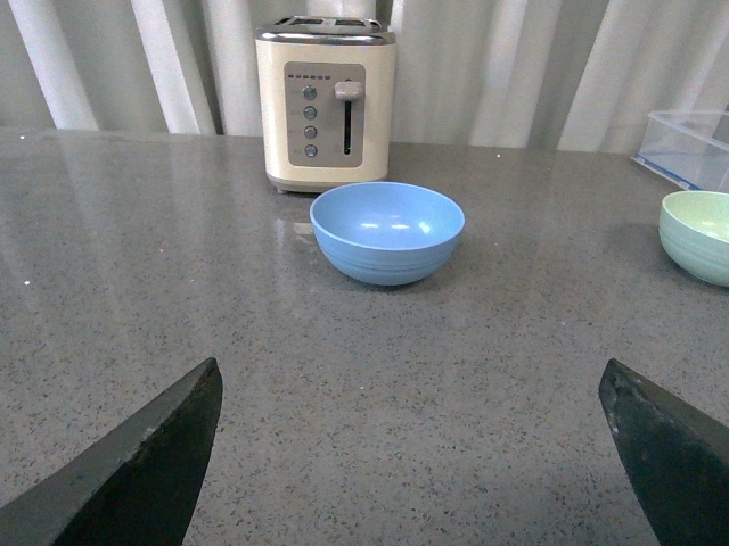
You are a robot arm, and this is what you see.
1. What is the distance between the spot at pixel <185, 183> and the blue bowl at <387, 232>, measured point to point? Answer in millimetres. Format: JSON
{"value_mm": 301}
